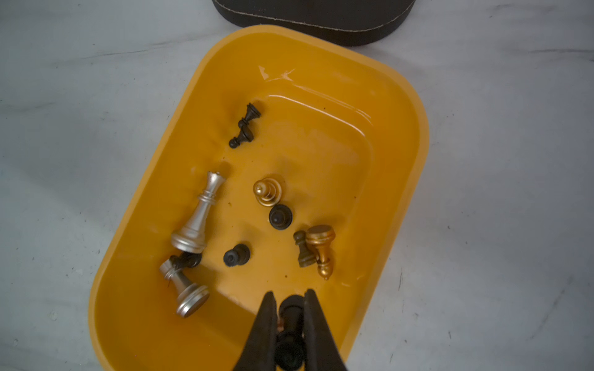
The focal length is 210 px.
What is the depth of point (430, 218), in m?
0.18
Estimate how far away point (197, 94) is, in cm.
15.0
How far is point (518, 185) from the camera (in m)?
0.17
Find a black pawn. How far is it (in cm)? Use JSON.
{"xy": [236, 257], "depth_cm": 16.4}
